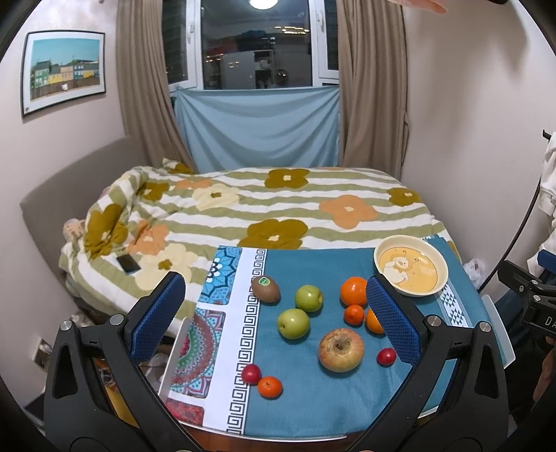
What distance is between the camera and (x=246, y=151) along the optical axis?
166.7cm

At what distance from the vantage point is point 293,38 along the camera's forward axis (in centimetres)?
124.4

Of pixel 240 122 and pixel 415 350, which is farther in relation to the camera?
pixel 240 122

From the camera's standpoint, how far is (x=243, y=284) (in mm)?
441

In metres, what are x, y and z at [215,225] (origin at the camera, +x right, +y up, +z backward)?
(-0.280, -0.059, -0.966)

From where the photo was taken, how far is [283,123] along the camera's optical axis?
61.58 inches

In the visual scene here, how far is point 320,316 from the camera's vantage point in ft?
1.198

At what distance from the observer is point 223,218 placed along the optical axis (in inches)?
39.60

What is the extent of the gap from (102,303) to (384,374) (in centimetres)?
94.9

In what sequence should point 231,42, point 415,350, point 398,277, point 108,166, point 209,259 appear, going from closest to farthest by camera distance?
point 415,350 < point 398,277 < point 209,259 < point 108,166 < point 231,42

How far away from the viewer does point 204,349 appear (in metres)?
0.306

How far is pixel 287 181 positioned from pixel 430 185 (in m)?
0.949

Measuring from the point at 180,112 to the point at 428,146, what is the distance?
1.851 meters

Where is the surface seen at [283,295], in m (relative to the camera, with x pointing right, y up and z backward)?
(0.014, -0.169, -0.415)

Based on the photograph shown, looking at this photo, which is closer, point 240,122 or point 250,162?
point 240,122

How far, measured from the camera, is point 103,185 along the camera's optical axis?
101.9 cm

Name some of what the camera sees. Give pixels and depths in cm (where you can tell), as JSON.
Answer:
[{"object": "big yellow-red apple", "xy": [341, 349], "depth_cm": 25.5}, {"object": "blue tablecloth", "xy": [306, 410]}, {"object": "flowered quilt", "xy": [243, 208], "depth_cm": 107.3}, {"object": "phone", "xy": [128, 264], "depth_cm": 72.2}, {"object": "kiwi", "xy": [265, 289], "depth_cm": 39.0}]

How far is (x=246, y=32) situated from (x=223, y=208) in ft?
4.533
